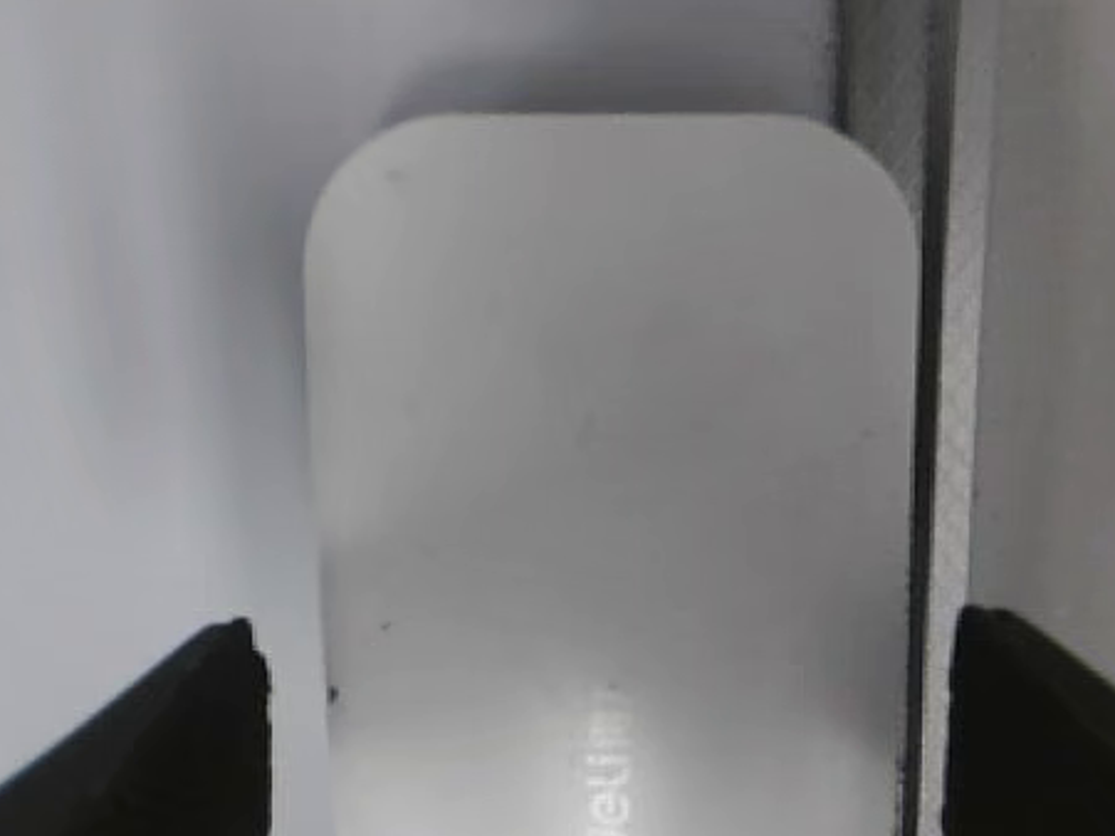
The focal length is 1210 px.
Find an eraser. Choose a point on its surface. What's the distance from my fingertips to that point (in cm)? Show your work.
Where the fingertips would meet: at (602, 696), depth ≈ 12.1 cm
Eraser: at (611, 560), depth ≈ 13.2 cm
Forward = object depth − fingertip depth = 13.2 − 12.1 = 1.1 cm
Right of the fingertips ≈ 0.1 cm
Down from the fingertips ≈ -1.3 cm
Total distance = √(forward² + right² + down²) = √(1.1² + 0.1² + (-1.3)²) = 1.7 cm
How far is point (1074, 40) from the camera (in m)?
0.15
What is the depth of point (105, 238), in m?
0.16
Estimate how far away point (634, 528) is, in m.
0.13
